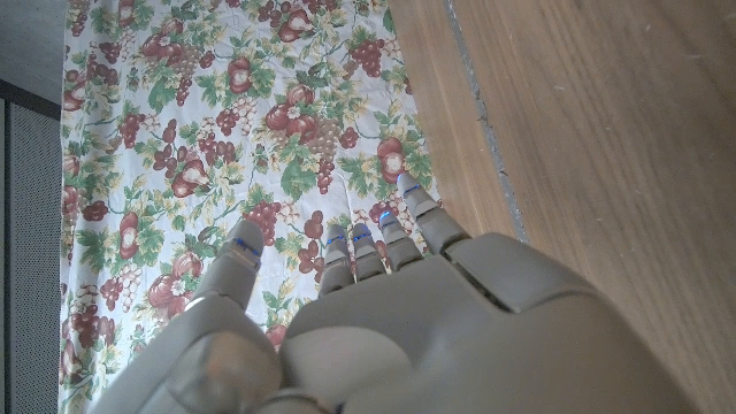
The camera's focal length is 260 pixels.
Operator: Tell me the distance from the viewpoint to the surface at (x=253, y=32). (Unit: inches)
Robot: 25.1in
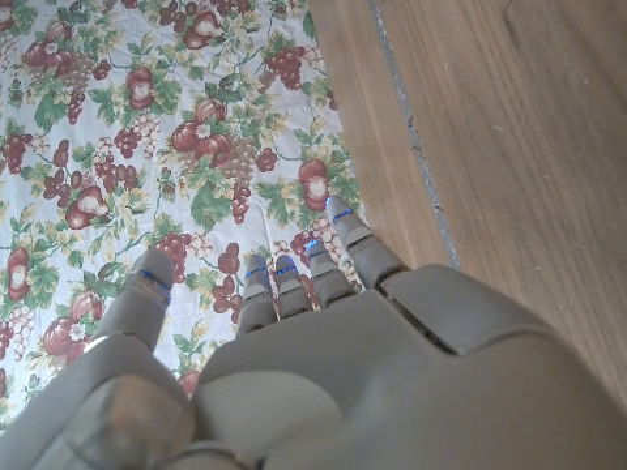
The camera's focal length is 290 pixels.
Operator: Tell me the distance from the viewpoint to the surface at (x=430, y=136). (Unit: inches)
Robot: 10.6in
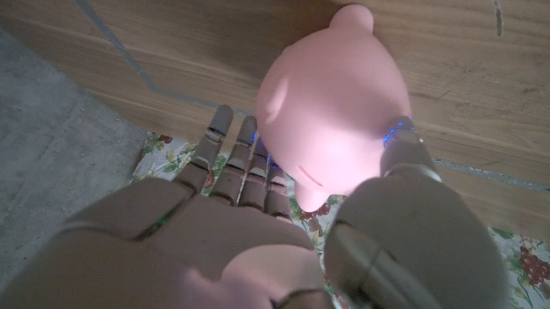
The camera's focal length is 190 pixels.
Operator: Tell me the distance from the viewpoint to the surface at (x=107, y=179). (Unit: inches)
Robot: 20.9in
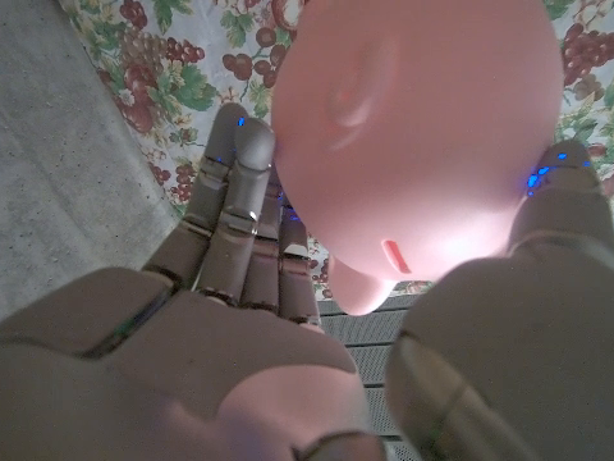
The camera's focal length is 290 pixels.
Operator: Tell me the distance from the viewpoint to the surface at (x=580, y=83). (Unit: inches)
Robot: 18.7in
